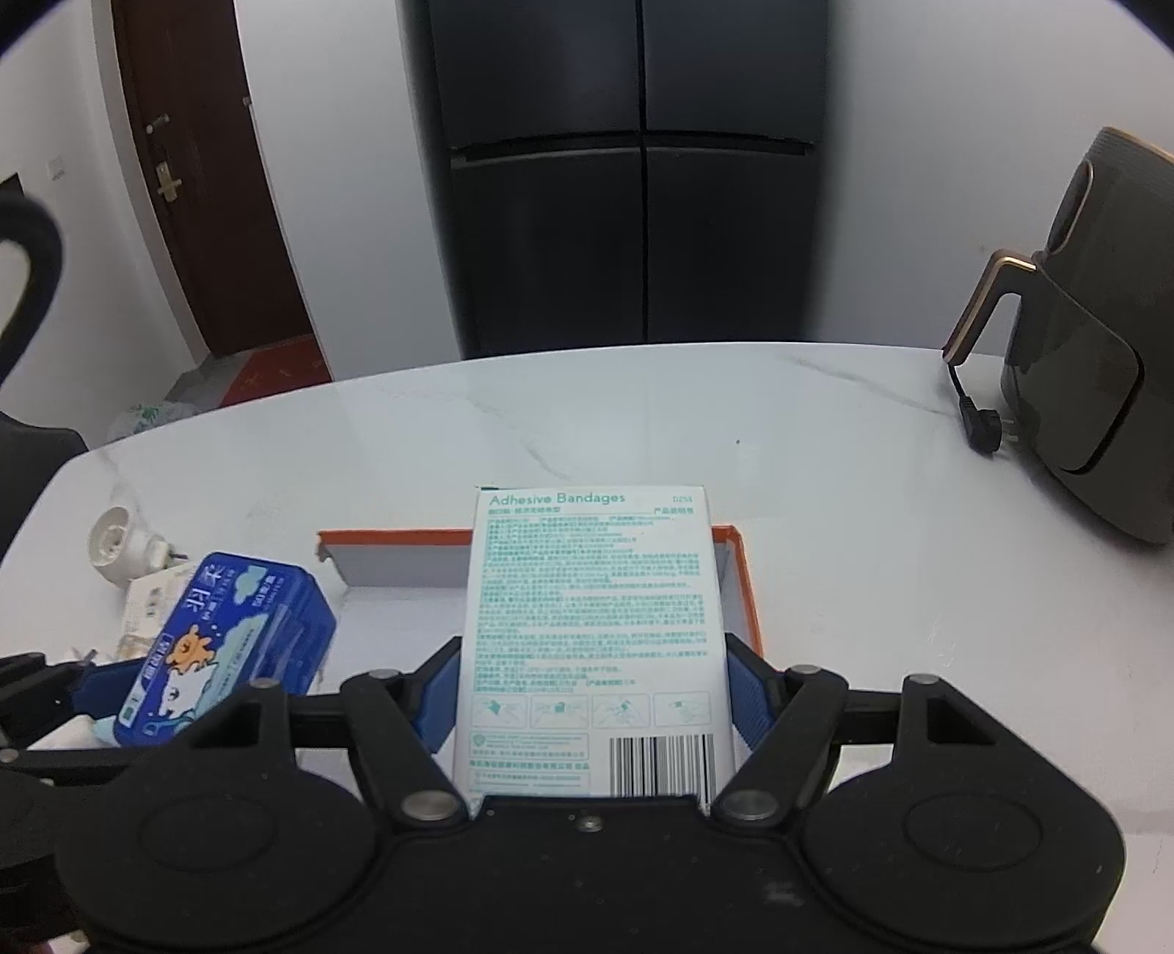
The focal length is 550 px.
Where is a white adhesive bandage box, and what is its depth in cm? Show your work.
Pixel: (593, 624)
Edge pixels: (462, 644), (725, 646)
Size in the image = √((725 − 462)² + (646 − 644)²) = 263 px
Real size ≈ 6.2 cm
Depth = focal length × real size ÷ size in the image = 550 × 6.2 ÷ 263 = 13.0 cm
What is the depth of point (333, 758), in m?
0.221
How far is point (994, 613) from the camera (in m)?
0.272
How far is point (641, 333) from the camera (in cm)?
127.9
